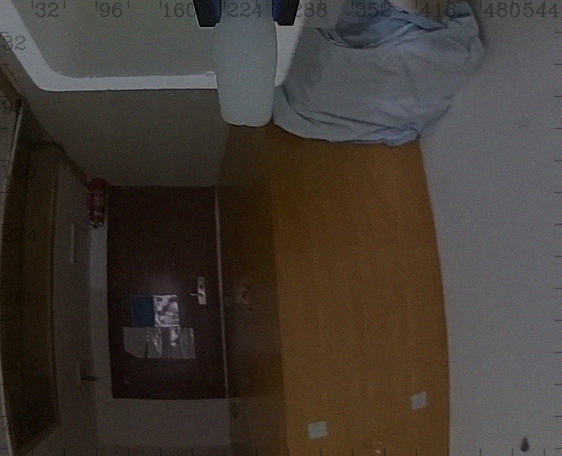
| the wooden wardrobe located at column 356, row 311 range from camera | 131 cm |
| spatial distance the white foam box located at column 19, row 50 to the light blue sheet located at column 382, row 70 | 98 cm |
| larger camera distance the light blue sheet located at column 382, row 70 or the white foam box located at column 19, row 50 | The light blue sheet |
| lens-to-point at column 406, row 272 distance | 136 cm |
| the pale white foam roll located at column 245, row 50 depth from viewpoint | 12 cm |
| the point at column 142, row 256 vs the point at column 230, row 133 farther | The point at column 142, row 256 |
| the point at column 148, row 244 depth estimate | 364 cm |
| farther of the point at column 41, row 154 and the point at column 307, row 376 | The point at column 41, row 154 |
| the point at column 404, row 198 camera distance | 141 cm |
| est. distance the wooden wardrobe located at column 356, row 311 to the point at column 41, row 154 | 238 cm |
